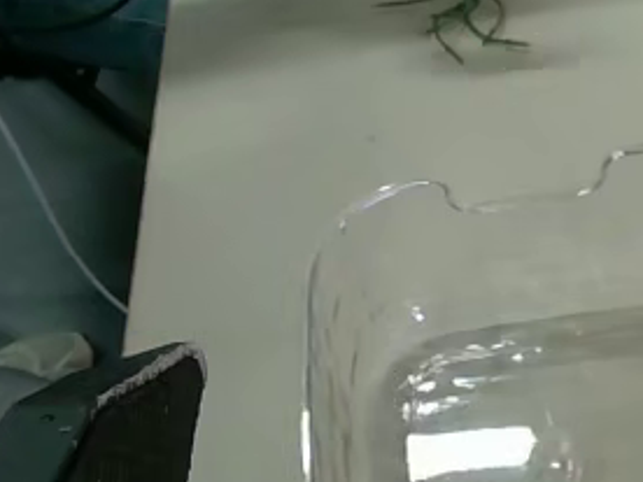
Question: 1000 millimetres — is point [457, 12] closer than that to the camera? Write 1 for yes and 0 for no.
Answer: 1

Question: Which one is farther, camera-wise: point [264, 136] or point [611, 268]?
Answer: point [264, 136]

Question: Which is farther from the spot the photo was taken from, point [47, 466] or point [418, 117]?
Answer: point [418, 117]

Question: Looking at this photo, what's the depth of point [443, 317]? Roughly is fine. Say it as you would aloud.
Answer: three hundred fifty-five millimetres

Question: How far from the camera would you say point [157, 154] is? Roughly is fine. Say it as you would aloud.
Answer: four hundred forty-seven millimetres

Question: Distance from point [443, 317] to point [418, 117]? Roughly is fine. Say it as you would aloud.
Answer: one hundred twelve millimetres

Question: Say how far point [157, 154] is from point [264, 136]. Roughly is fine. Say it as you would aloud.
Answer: fifty-two millimetres

